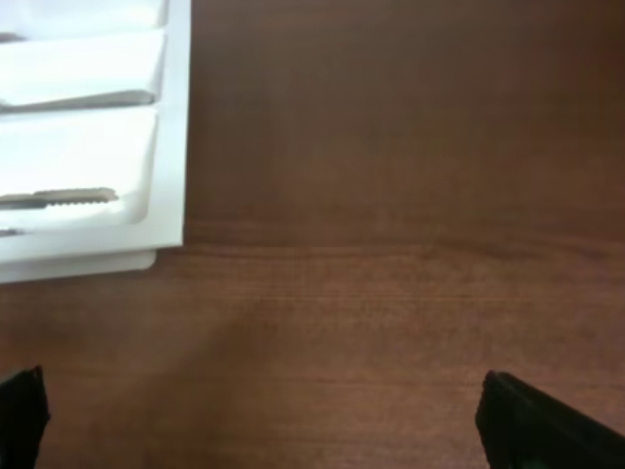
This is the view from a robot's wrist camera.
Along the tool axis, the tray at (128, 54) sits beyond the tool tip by 306 mm.
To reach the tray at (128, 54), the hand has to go left.
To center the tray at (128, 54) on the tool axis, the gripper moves 103 mm left and 46 mm up.
